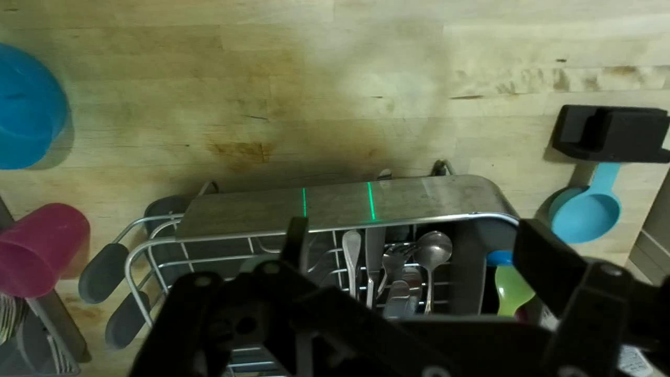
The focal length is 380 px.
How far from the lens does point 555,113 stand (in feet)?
1.28

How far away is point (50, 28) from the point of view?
1.137 feet

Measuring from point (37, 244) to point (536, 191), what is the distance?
0.53m

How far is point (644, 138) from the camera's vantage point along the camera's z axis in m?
0.36

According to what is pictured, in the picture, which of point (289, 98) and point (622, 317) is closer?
point (622, 317)

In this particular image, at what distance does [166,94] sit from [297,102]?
0.13 m

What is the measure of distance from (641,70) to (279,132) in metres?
0.36

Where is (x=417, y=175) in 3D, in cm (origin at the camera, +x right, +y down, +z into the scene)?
(8.9, -1.7, 42.8)

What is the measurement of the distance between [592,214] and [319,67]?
1.127ft

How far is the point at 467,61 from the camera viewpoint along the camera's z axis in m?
0.36

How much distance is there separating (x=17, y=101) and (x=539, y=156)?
54.0 centimetres

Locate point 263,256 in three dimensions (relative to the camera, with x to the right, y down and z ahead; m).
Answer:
(-0.079, 0.070, 0.404)

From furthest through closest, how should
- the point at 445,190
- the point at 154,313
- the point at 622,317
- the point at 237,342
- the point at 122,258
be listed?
the point at 154,313, the point at 122,258, the point at 445,190, the point at 237,342, the point at 622,317

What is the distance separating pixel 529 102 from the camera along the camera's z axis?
38.5cm

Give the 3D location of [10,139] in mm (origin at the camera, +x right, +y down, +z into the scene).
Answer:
(-333, -51, 391)

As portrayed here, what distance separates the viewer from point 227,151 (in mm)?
410

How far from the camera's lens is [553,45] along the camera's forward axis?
0.36 m

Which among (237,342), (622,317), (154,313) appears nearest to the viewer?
(622,317)

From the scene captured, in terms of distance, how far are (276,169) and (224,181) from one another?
6.1 cm

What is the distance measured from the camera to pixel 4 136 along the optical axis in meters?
0.39

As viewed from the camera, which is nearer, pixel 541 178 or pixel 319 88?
pixel 319 88

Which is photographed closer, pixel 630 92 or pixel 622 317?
pixel 622 317

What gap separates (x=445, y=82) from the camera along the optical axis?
373 mm
